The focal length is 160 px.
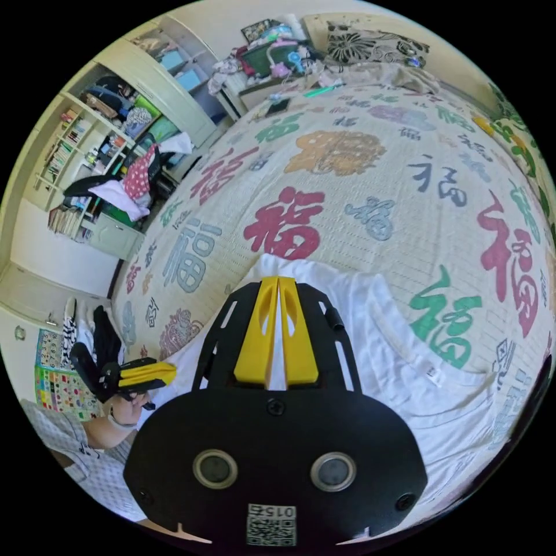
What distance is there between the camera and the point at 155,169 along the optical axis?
55.4 cm

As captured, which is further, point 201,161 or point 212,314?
point 201,161

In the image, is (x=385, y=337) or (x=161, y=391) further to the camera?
(x=161, y=391)

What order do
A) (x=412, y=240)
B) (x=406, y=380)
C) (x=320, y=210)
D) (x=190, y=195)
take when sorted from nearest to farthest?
(x=406, y=380) → (x=412, y=240) → (x=320, y=210) → (x=190, y=195)

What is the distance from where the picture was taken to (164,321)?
0.285 m

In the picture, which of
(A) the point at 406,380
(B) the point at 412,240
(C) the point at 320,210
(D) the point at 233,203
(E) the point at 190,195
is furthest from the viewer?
(E) the point at 190,195

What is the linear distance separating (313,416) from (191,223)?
0.401 m

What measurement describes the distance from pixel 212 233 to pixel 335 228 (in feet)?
0.714

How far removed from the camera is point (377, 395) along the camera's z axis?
0.409 feet

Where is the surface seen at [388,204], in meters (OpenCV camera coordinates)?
(0.146, -0.104, 0.172)

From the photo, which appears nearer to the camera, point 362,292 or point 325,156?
point 362,292

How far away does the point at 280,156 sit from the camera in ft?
0.918

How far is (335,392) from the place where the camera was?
4.8cm

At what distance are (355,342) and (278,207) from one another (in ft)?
0.712

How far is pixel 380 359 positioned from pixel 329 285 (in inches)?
3.85

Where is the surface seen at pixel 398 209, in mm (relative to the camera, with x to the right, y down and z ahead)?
(156, -95, 164)

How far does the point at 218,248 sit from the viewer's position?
0.875 feet

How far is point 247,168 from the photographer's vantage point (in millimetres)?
310

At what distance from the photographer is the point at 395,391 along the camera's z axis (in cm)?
11.8

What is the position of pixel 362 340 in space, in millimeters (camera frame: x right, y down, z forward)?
(87, 59, 149)

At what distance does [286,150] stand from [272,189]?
0.397 ft

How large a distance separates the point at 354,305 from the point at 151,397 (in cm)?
47.3

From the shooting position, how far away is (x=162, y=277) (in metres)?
0.326
